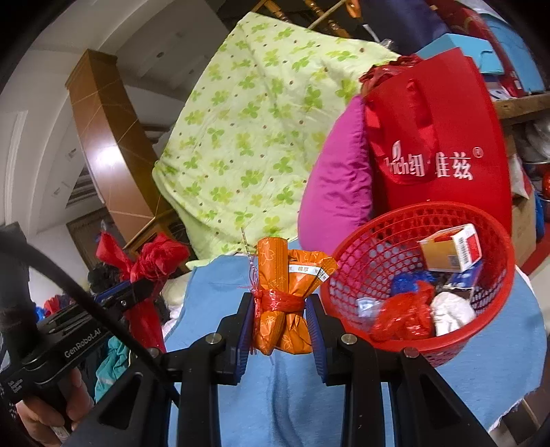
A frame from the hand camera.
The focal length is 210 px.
estimated depth of the spot at (158,136): 346.6 centimetres
real distance the spot at (240,146) to the small red-and-tan carton at (450,251): 111.0 centimetres
greater camera distance (the spot at (368,130), the spot at (301,419)): The spot at (368,130)
nearer the camera, the spot at (187,107) or the crumpled red bag at (406,316): The crumpled red bag at (406,316)
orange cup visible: N
